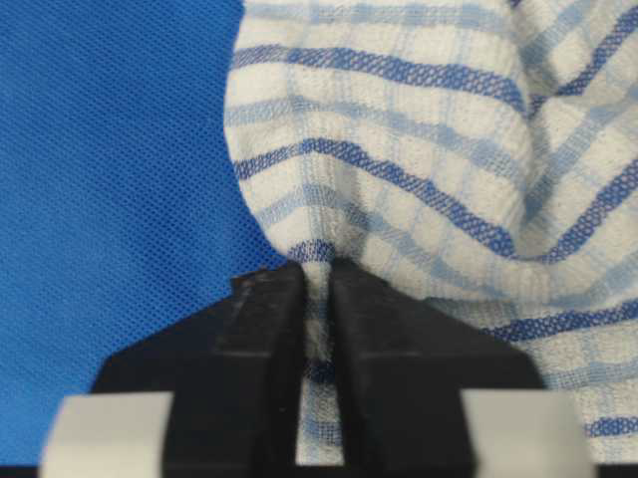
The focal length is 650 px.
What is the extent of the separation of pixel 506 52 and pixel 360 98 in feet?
0.12

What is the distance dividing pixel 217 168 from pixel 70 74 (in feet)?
0.15

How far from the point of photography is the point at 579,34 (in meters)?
0.16

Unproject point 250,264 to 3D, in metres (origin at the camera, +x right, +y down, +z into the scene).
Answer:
(-0.017, 0.004, 0.170)

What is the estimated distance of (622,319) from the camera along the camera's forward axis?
0.528 feet

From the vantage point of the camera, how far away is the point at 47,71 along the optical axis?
0.554 feet

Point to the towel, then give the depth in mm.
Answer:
(419, 149), 160 mm

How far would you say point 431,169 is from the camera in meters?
0.16

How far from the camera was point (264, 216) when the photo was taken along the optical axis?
0.17 metres

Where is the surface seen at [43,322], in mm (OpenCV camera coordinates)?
(-71, 19, 170)

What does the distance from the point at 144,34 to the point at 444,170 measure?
0.278ft

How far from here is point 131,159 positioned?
16.9 centimetres

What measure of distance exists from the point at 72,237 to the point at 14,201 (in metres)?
0.02

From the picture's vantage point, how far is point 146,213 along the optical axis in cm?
16.9

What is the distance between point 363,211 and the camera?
163mm
